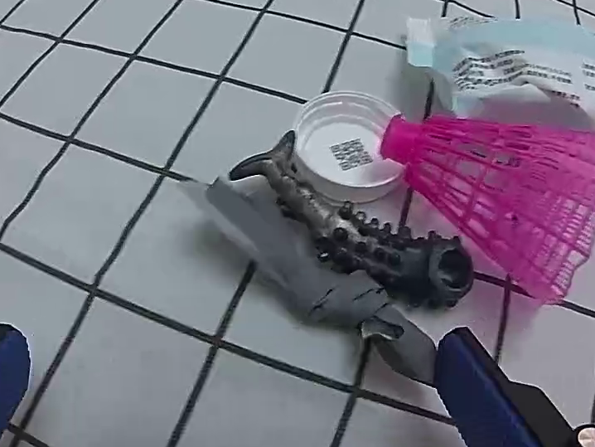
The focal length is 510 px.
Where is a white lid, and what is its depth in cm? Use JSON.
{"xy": [341, 128], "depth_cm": 17.4}
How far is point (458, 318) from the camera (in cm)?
13.5
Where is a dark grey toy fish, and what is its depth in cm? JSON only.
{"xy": [428, 270], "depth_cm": 12.9}
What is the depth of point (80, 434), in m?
0.119
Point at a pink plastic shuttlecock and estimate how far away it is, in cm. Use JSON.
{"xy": [529, 196], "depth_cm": 11.7}
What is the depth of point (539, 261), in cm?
11.8
